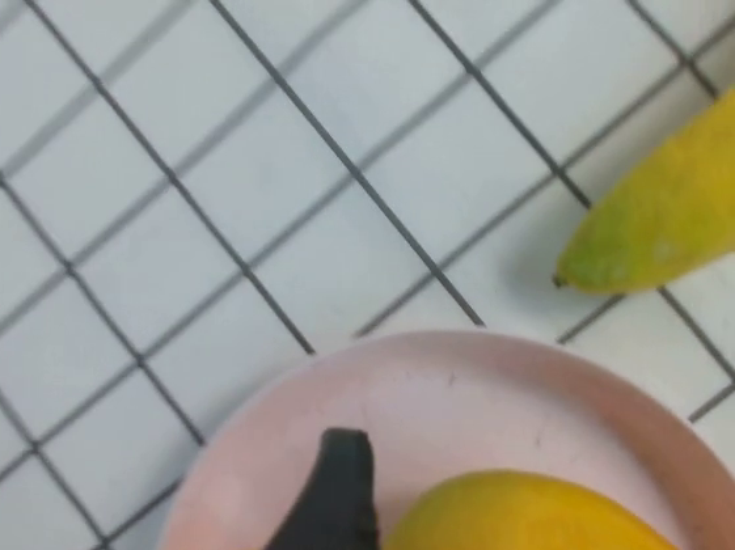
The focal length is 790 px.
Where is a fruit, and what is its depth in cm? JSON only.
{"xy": [663, 223], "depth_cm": 20.7}
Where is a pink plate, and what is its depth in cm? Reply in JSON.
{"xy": [448, 405], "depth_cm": 25.0}
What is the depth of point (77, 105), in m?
0.28
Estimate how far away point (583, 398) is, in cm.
23.8
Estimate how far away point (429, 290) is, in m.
0.25
